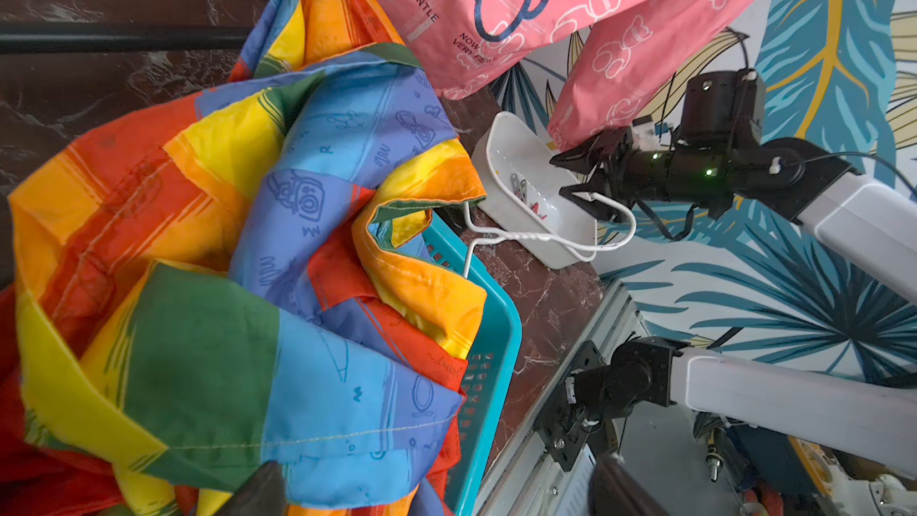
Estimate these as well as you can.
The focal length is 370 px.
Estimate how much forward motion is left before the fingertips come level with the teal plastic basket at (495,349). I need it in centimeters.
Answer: About 21.0 centimeters.
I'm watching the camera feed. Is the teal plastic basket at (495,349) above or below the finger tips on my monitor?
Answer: Above.
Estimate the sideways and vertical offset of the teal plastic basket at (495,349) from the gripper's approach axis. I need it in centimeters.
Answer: Right: 5.4 centimeters; down: 13.5 centimeters.
